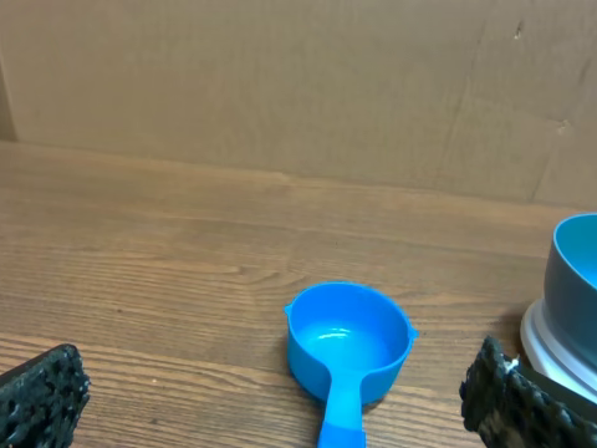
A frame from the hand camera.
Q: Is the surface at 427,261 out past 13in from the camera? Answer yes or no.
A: yes
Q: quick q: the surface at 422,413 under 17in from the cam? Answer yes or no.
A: yes
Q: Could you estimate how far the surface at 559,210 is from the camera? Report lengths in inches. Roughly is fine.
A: 23in
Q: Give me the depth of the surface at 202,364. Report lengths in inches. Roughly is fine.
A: 12in
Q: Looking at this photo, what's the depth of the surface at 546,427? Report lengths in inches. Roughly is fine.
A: 3in
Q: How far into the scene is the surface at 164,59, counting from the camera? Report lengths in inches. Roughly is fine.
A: 22in
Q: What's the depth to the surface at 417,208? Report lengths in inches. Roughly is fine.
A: 22in
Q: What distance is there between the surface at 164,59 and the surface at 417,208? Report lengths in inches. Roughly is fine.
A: 16in
